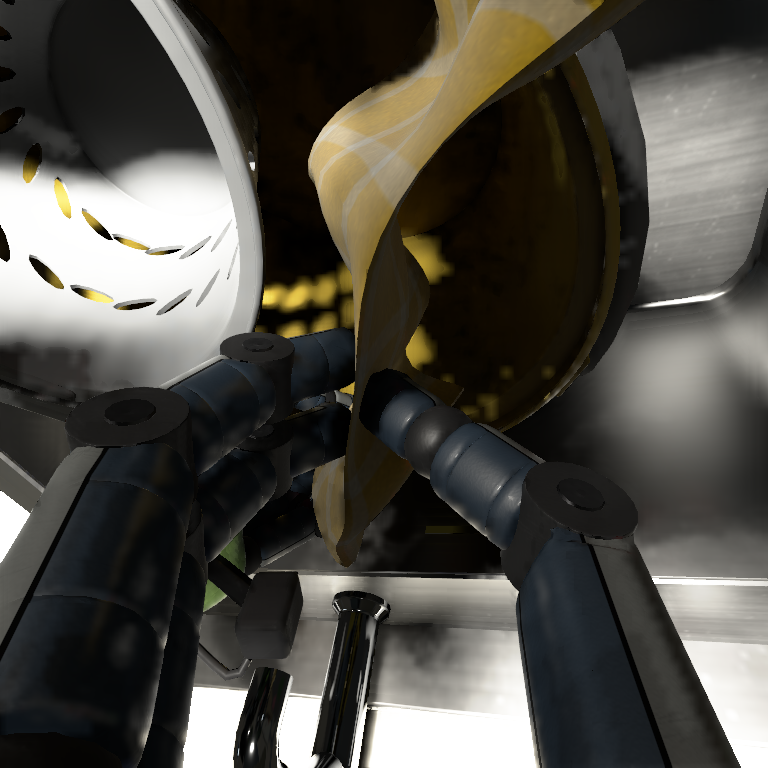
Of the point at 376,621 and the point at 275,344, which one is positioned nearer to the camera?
the point at 275,344

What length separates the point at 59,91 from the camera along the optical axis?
263 mm

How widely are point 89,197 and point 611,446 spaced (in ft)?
1.342

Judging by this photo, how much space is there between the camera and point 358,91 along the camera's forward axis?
0.374 metres

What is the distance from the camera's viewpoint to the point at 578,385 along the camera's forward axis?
0.416m

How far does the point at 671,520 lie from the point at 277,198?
0.427 m

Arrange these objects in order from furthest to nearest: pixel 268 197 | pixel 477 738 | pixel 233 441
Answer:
pixel 268 197
pixel 477 738
pixel 233 441

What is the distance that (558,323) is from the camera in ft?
0.683

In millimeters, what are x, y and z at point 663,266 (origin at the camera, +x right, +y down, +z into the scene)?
(268, -113, 436)

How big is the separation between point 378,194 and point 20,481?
0.357m

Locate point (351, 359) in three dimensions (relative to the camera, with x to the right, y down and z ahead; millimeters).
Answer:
(-8, -6, 112)

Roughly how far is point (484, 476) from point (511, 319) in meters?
0.190

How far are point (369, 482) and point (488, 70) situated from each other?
0.104 meters

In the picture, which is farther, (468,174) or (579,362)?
(468,174)

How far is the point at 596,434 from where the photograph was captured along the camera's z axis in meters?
0.373

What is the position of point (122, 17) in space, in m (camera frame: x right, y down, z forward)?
(-0.135, -0.189, 0.235)

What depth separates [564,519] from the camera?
7.7cm

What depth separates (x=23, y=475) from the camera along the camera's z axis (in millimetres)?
316

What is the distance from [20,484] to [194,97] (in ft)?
1.040

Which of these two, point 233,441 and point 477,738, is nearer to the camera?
point 233,441

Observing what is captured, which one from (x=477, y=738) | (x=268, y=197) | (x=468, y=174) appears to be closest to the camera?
(x=477, y=738)

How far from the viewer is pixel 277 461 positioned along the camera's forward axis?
0.358 feet

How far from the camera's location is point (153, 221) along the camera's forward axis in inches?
11.79
